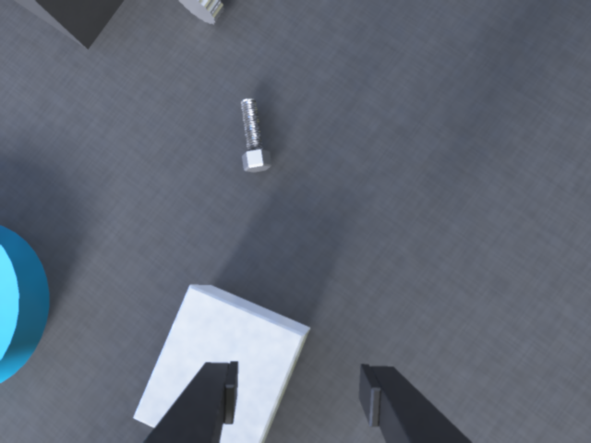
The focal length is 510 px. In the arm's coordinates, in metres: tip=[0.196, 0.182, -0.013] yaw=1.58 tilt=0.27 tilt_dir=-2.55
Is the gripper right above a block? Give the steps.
Block: pixel (226, 339)
Where the gripper would land: (309, 356)
Gap right in the image ≈ -0.025 m
Gap up in the image ≈ 0.008 m
Image right, in the arm's axes = (cos(yaw), sin(yaw)) = (cos(1.58), sin(1.58)) = (-0.009, 1.000)
Image up, in the arm's axes = (-sin(yaw), cos(yaw)) = (-1.000, -0.009)
Move = gap right · image right + gap up · image up = -0.025 · (-0.009, 1.000) + 0.008 · (-1.000, -0.009) = (-0.008, -0.025) m
Target = tip + move = (0.196, 0.182) + (-0.008, -0.025) = (0.188, 0.157) m
Distance to move = √((-0.008)² + (-0.025)²) = 0.026 m
Lined up (within 0.02 m)? 0.026 ≥ 0.02, so no
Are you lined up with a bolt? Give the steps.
Bolt: pixel (253, 139)
Where the gripper would land: (309, 356)
Gap right in the image ≈ -0.022 m
Gap up in the image ≈ 0.080 m
Image right, in the arm's axes = (cos(yaw), sin(yaw)) = (cos(1.58), sin(1.58)) = (-0.009, 1.000)
Image up, in the arm's axes = (-sin(yaw), cos(yaw)) = (-1.000, -0.009)
Move = gap right · image right + gap up · image up = -0.022 · (-0.009, 1.000) + 0.080 · (-1.000, -0.009) = (-0.080, -0.023) m
Target = tip + move = (0.196, 0.182) + (-0.080, -0.023) = (0.116, 0.159) m
Distance to move = √((-0.080)² + (-0.023)²) = 0.083 m
Lined up (within 0.02 m)? 0.083 ≥ 0.02, so no
